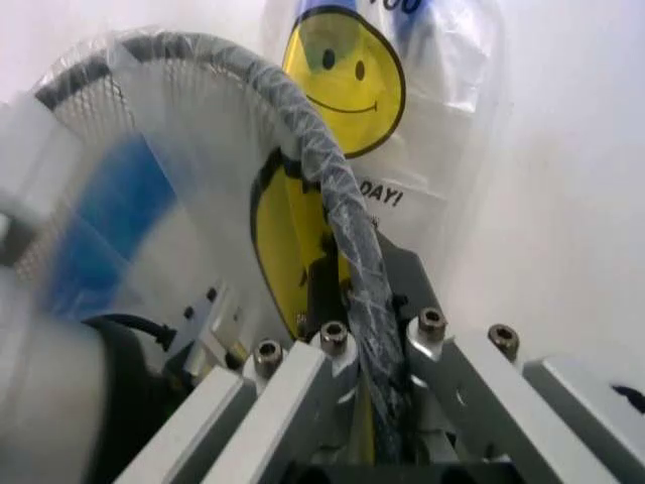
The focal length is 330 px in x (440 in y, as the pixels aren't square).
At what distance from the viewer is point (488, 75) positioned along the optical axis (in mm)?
359

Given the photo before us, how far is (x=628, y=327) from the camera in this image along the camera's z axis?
38.2 centimetres

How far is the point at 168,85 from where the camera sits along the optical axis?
16.0 cm

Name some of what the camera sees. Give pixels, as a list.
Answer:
- trash bin (333,193)

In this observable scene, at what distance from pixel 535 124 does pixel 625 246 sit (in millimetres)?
143

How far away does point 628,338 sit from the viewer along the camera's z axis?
1.264 ft

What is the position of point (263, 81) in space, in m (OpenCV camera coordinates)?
(-0.024, -0.051, 0.137)

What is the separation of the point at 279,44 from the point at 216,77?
11.64 inches

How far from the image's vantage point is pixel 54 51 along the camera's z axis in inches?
22.69

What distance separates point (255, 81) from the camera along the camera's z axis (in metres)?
0.14

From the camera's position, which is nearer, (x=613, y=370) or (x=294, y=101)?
(x=294, y=101)

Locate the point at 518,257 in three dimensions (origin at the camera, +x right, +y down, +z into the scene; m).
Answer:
(0.244, 0.012, 0.400)

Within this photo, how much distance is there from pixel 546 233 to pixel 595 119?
10.1 centimetres

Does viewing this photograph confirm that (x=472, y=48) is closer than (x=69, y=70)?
No

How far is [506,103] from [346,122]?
0.18 meters

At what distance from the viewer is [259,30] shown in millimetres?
439

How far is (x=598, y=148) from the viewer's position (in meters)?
0.35
